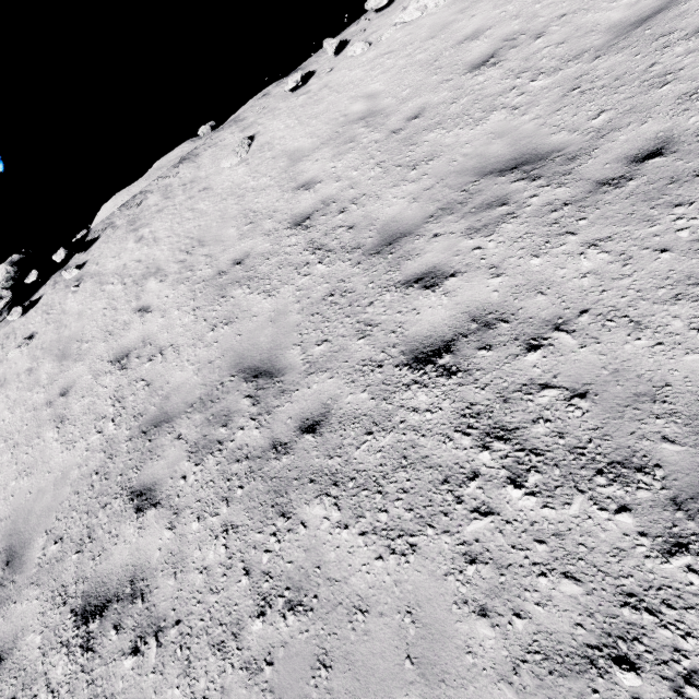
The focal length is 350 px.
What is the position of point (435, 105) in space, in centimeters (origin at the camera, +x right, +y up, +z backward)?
(152, 432, -618)

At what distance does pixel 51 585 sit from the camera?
392cm

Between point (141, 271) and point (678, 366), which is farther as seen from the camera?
point (141, 271)

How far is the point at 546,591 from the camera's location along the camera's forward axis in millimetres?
1882

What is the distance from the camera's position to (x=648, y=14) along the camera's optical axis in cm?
450

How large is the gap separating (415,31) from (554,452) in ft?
31.9

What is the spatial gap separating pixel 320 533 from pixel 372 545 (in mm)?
468

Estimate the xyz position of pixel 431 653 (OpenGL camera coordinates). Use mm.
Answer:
(464, -1712, -1967)

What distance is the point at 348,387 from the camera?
141 inches

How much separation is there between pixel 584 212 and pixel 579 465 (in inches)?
95.8

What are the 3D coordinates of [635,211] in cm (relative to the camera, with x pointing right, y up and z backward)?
(245, 118, -299)

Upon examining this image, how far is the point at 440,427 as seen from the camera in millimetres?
2791

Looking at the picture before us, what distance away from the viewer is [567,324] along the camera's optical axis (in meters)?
2.72

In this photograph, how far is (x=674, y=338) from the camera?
2279mm

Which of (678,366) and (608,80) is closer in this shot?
(678,366)

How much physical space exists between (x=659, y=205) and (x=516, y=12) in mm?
5862

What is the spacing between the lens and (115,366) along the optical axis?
20.8 ft

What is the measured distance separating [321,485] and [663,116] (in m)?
4.86

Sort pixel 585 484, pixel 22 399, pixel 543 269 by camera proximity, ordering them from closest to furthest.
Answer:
pixel 585 484 → pixel 543 269 → pixel 22 399

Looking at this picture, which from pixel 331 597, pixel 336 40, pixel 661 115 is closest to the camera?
pixel 331 597

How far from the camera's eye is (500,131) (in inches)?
197

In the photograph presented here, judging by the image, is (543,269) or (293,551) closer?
(293,551)

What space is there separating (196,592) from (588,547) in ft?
9.80
